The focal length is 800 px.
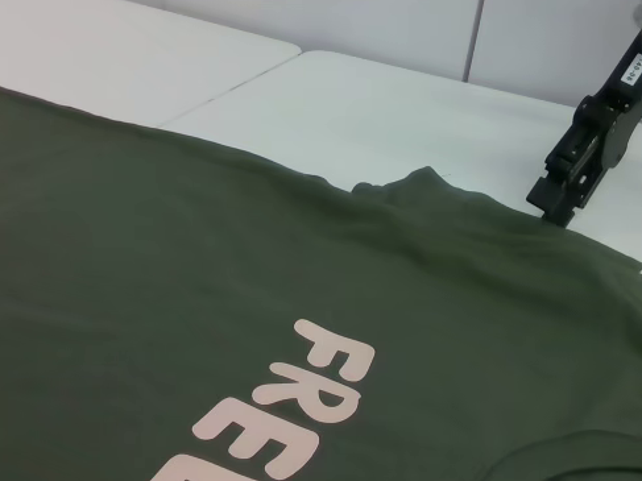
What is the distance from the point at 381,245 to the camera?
1.699 feet

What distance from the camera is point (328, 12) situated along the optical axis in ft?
2.90

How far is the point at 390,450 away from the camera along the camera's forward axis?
364mm

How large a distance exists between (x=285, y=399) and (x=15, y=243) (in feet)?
0.67

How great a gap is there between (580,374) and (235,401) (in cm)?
18.3

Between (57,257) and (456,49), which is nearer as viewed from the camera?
(57,257)

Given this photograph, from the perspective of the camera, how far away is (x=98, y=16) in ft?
2.96

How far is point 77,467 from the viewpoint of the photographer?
1.103 ft

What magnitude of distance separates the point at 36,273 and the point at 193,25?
0.53 m

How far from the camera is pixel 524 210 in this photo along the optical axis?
600mm

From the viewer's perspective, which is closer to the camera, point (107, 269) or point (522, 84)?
point (107, 269)

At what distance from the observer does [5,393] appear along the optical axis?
0.37m

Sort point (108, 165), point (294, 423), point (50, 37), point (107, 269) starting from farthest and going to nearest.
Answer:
point (50, 37) → point (108, 165) → point (107, 269) → point (294, 423)

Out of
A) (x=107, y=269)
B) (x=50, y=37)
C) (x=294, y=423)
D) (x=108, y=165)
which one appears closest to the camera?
(x=294, y=423)

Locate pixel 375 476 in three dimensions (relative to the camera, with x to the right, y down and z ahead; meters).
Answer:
(0.024, 0.103, 0.348)

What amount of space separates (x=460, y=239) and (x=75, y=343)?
250 millimetres

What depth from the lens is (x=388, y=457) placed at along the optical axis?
359 millimetres

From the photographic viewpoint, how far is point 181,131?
0.66m

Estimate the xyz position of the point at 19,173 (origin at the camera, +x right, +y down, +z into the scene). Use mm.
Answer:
(-208, -46, 562)

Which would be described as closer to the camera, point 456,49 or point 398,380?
point 398,380

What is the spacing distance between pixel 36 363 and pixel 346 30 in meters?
0.60

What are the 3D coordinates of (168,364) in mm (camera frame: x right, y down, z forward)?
(-76, 62, 400)

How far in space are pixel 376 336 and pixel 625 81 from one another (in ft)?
0.81
